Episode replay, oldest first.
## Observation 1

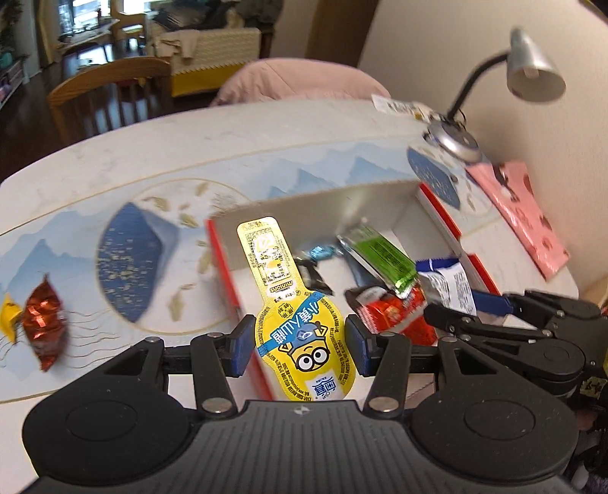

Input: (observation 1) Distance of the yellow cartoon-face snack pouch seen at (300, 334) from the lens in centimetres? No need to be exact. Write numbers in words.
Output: fifteen centimetres
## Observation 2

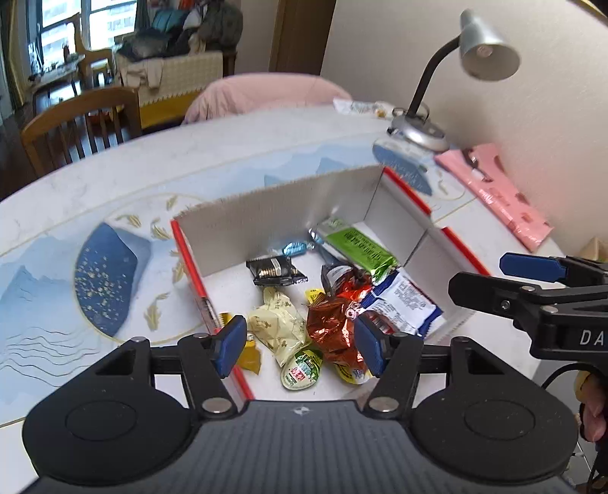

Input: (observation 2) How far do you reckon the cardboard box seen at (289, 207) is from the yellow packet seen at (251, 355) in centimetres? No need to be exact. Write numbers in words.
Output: seventeen centimetres
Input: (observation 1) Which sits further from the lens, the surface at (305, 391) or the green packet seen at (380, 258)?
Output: the green packet seen at (380, 258)
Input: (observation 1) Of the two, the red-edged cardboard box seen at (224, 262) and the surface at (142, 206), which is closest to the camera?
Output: the red-edged cardboard box seen at (224, 262)
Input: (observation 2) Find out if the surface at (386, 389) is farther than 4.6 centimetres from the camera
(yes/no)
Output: yes
